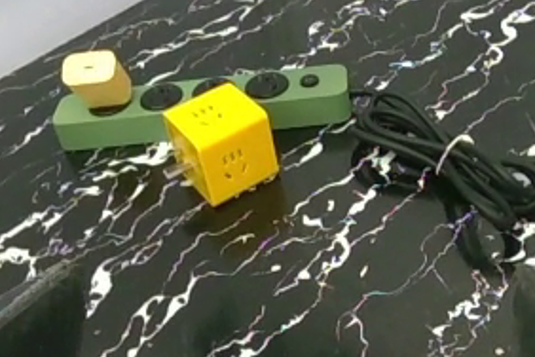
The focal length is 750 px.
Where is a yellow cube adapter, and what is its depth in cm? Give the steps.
Position in the image: (217, 131)
Edges: (203, 95), (245, 188)
Apparent size = sqrt((245 - 203)^2 + (188 - 95)^2) = 102 px
True size: about 7.6 cm
Depth = focal length * true size / apparent size = 750 * 7.6 / 102 = 55.9 cm
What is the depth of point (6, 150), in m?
0.64
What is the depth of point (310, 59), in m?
0.69
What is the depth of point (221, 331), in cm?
46.6
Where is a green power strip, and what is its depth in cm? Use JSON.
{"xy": [306, 95], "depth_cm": 59.8}
